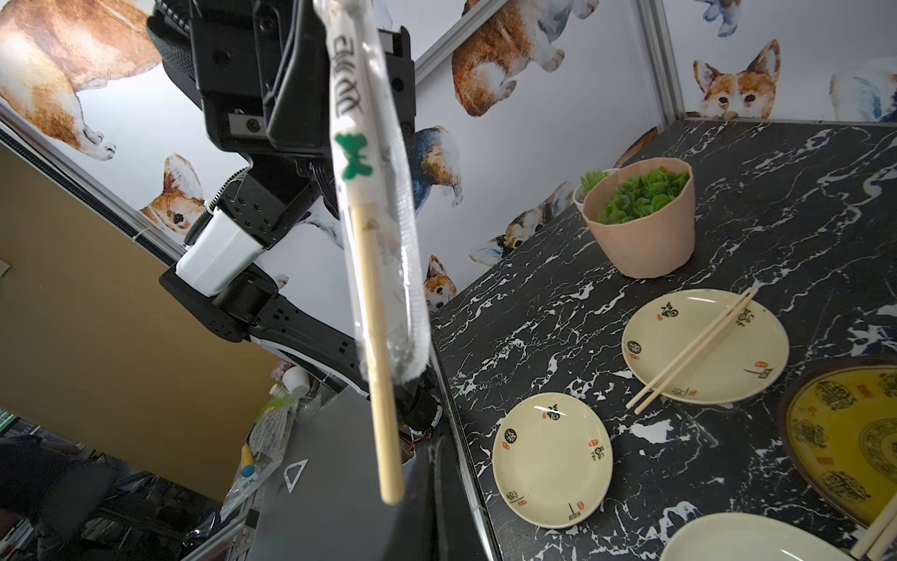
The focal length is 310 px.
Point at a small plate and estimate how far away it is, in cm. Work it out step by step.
Pixel: (552, 456)
Edge pixels: (497, 433), (607, 488)
Size in pixels = √((607 − 497)² + (488 − 433)²) = 123 px
Actual size ≈ 14.5 cm
Depth = focal length × actual size / size in pixels = 310 × 14.5 / 123 = 36.5 cm
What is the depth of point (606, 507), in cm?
33.5
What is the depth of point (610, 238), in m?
0.445
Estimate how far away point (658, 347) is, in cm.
40.2
